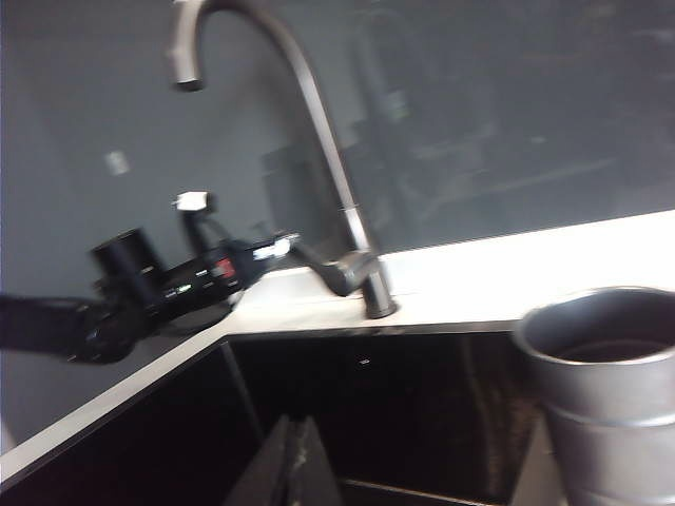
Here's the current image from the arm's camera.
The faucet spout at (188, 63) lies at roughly 48 cm from the camera.
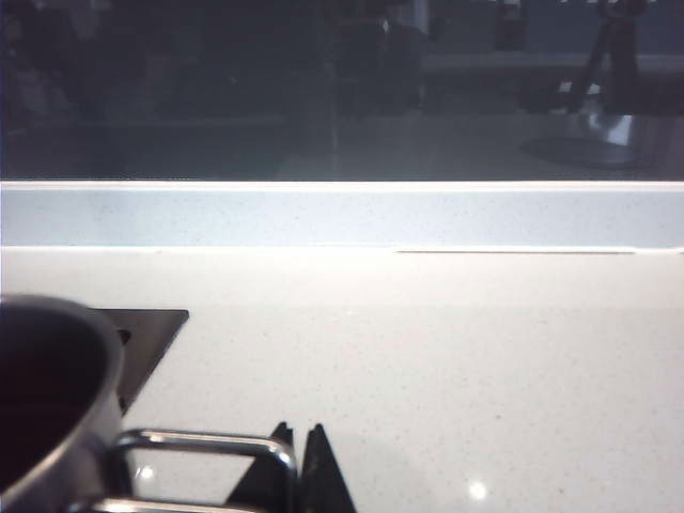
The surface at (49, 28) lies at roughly 36 cm from the camera.
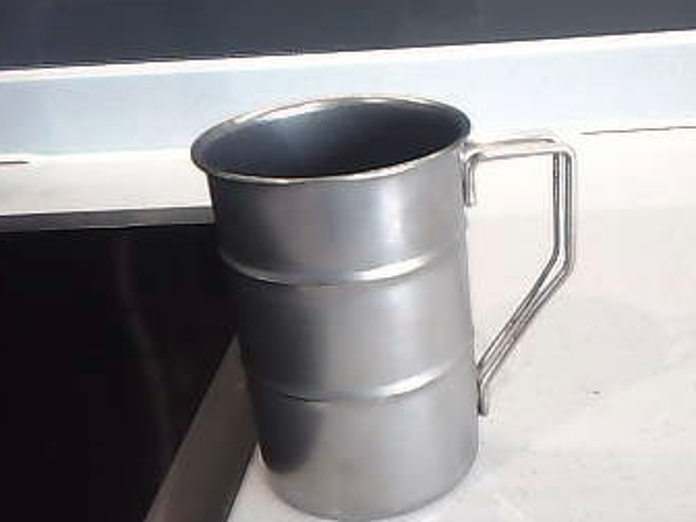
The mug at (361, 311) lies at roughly 24 cm from the camera.
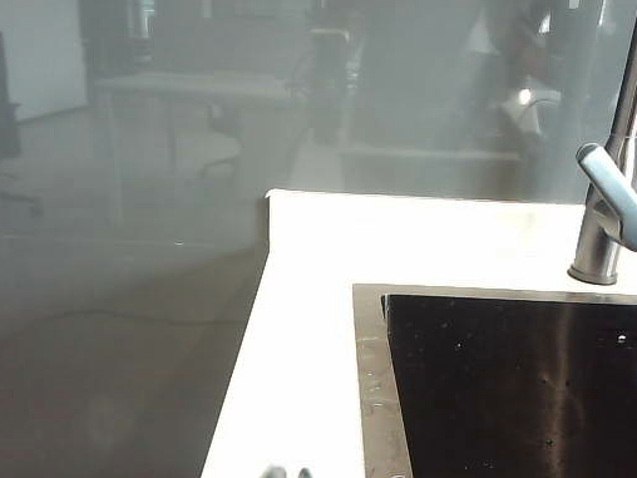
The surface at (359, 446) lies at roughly 31 cm from the camera.
